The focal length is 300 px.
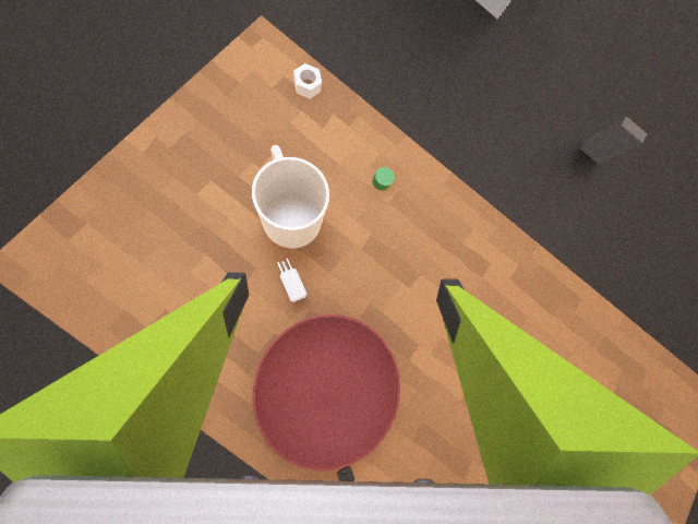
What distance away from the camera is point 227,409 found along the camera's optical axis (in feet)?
1.280

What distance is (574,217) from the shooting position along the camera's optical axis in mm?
1625

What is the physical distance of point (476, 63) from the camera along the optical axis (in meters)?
1.659

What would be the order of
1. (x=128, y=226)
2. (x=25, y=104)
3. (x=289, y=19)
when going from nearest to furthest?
(x=128, y=226)
(x=25, y=104)
(x=289, y=19)

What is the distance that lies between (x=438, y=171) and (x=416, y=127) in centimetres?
118.7

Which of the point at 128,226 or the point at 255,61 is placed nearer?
the point at 128,226

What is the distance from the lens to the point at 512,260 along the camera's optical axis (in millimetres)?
496

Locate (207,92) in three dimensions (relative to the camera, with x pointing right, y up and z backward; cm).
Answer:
(-21.0, 25.3, -44.7)

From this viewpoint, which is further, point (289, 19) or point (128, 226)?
point (289, 19)

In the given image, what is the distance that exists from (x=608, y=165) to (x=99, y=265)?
2311 millimetres

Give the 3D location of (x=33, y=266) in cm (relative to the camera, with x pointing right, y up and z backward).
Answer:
(-39.5, -0.6, -37.5)

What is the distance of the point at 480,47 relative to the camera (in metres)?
1.681

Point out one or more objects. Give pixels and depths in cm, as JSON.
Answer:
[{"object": "bowl", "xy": [326, 392], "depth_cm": 41.1}, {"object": "cylinder", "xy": [383, 178], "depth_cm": 45.4}, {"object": "mug", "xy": [290, 200], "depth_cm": 44.1}, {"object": "charger", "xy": [292, 283], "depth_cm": 39.4}, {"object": "key", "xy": [346, 475], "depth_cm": 40.1}, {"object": "nut", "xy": [308, 75], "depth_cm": 47.2}]

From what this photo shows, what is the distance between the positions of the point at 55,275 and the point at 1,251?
0.221 ft

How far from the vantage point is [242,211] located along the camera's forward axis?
431 millimetres

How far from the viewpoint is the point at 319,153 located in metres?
0.464

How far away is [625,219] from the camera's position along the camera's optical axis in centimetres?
168.4

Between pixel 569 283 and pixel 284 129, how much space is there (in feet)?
1.748
